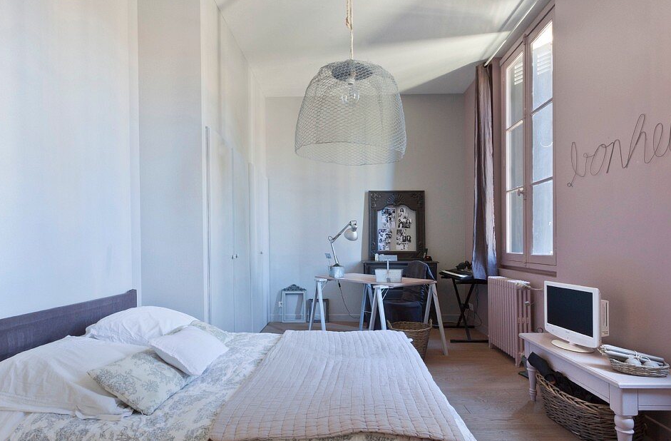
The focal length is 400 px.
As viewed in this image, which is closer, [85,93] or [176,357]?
[176,357]

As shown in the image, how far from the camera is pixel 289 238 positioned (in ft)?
18.1

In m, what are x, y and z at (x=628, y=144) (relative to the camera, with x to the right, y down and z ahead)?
(1.69, -0.44, 2.29)

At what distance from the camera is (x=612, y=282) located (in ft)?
8.01

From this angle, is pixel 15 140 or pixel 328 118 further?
pixel 328 118

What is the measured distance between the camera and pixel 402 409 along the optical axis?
1.38 m

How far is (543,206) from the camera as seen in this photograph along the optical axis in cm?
346

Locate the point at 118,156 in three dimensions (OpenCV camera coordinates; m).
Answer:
(-1.44, -0.42, 2.68)

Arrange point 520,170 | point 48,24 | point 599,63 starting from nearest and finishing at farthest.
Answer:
point 48,24 < point 599,63 < point 520,170

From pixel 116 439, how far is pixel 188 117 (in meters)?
2.24

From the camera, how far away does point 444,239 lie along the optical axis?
5364 millimetres

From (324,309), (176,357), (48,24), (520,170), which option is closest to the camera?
(176,357)

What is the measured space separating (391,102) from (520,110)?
1966 millimetres

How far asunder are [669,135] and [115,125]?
10.5 ft

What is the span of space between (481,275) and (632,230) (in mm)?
2095

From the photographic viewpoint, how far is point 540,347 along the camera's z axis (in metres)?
2.60

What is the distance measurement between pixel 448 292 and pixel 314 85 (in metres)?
3.71

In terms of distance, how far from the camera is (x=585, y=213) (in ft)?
8.91

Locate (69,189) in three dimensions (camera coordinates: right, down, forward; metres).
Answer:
(-1.45, -0.17, 2.20)

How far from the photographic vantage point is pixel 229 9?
11.2ft

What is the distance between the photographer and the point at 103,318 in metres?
2.26

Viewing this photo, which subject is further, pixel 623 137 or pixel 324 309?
pixel 324 309

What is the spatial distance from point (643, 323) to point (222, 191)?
3.03m
